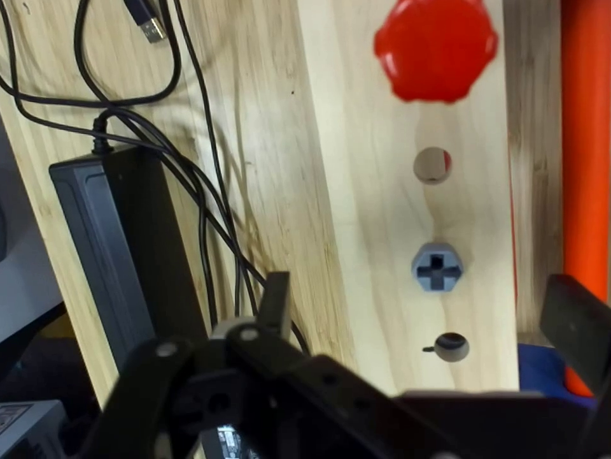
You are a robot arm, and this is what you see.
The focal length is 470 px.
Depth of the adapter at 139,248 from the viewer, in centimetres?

30

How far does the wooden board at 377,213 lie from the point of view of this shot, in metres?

0.18

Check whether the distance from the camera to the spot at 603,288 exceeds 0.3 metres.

No.

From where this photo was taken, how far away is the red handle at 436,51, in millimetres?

90

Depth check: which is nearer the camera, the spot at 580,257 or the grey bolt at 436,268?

grey bolt at 436,268

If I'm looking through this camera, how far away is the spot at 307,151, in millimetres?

309

